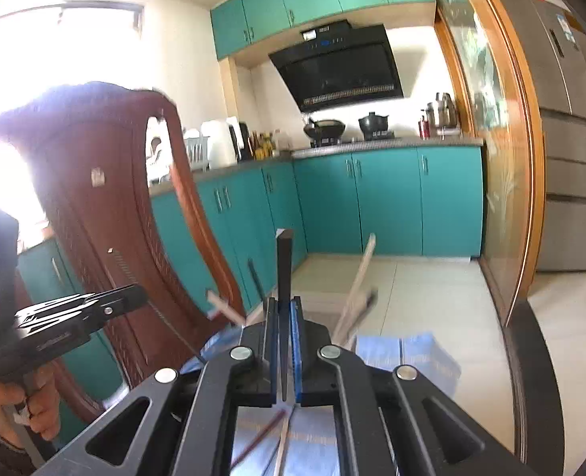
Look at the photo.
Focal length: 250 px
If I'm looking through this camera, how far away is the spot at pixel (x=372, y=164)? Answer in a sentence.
The depth of the spot at pixel (x=372, y=164) is 1.41 meters.

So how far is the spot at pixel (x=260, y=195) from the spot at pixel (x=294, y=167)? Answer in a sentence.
A straight line from the spot at pixel (x=260, y=195) to the spot at pixel (x=294, y=167) would be 0.45 meters long.

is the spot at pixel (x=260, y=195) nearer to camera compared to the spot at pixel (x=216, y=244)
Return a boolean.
false

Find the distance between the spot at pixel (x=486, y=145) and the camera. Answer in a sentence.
In this image, the depth of the spot at pixel (x=486, y=145) is roughly 1.00 meters.

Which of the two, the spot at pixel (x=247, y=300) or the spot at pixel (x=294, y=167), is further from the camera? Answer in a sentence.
Depth comparison of the spot at pixel (x=247, y=300) and the spot at pixel (x=294, y=167): the farther is the spot at pixel (x=294, y=167).

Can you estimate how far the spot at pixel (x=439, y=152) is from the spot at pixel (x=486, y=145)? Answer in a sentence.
The direct distance between the spot at pixel (x=486, y=145) and the spot at pixel (x=439, y=152) works out to 0.31 meters.

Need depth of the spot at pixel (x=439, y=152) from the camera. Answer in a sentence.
The depth of the spot at pixel (x=439, y=152) is 1.19 meters.

